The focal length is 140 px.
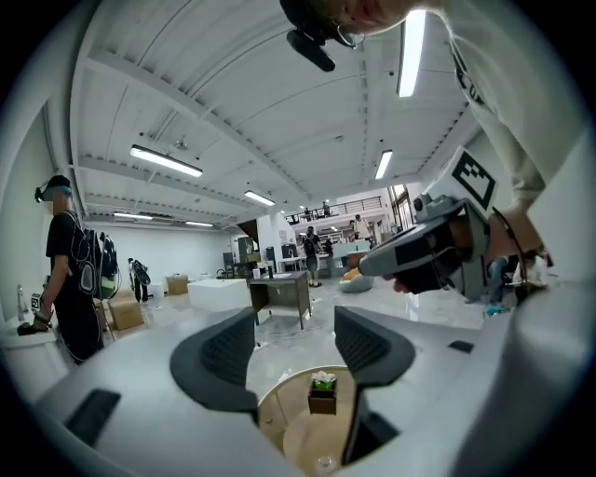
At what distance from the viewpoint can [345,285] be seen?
3.035m

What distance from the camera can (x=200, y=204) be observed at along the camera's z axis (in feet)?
13.764

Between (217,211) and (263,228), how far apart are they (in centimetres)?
204.5

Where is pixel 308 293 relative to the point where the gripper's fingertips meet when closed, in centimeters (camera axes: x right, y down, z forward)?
(16.1, 84.9, 211.5)

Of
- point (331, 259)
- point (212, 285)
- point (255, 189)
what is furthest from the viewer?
point (331, 259)

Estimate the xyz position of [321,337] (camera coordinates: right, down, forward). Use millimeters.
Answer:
(295, 1262, 1555)

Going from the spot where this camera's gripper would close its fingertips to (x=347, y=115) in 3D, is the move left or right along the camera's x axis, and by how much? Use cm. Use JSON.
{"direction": "right", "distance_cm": 74.9}

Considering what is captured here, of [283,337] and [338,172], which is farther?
[338,172]

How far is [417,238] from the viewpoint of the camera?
0.400 feet

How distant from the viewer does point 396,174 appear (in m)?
3.840

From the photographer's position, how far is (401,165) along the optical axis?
3.224 metres

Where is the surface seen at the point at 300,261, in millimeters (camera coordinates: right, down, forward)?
(78, 941, 5673)

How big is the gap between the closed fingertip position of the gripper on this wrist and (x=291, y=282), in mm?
1825

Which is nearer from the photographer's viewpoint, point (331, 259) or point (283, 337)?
point (283, 337)

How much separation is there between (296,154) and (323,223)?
553.1 cm

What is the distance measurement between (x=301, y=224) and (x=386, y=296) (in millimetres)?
6269

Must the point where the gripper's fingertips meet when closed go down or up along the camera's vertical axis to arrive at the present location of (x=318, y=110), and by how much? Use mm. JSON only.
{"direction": "up", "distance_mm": 1882}

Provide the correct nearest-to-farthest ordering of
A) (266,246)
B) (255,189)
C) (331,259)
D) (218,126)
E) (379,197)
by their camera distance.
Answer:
(218,126) → (255,189) → (331,259) → (266,246) → (379,197)

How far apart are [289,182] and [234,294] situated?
2.984 m

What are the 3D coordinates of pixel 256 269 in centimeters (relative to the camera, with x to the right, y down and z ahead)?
(-64.2, 48.4, 208.5)

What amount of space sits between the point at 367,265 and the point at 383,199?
979.9 centimetres

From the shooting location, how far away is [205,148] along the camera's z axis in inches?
74.61

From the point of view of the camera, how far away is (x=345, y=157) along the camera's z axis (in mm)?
2894

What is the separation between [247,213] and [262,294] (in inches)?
179.25

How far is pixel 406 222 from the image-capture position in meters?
6.508

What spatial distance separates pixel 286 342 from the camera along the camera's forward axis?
153.5cm
